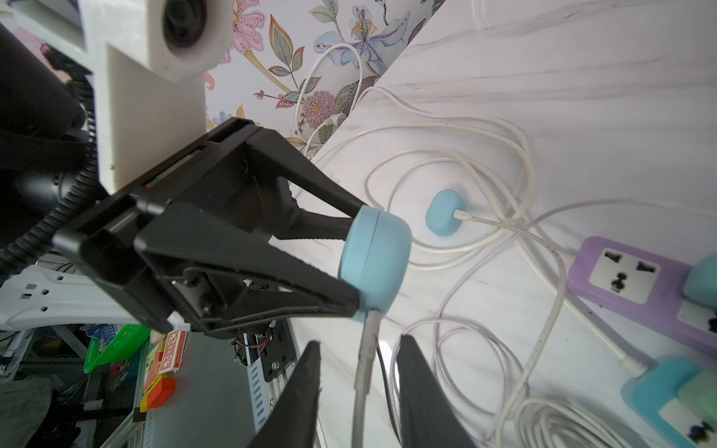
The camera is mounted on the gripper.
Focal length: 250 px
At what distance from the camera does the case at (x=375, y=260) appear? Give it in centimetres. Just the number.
9.7
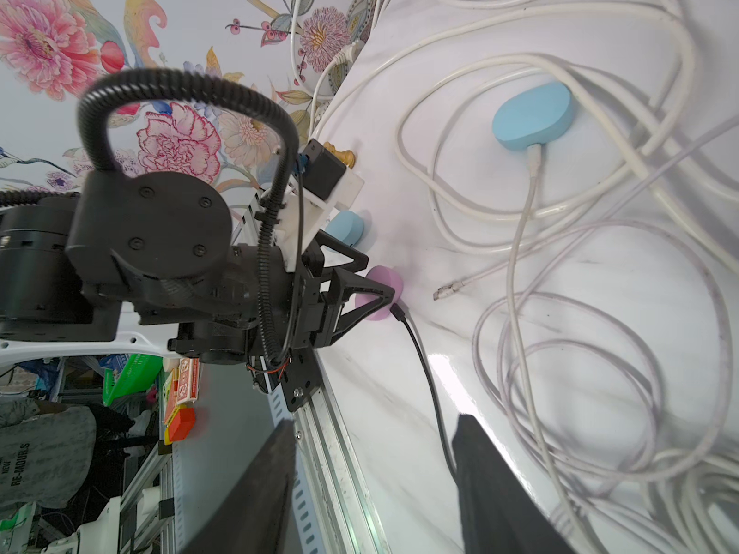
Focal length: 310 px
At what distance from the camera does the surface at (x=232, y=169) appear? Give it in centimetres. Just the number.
60.6
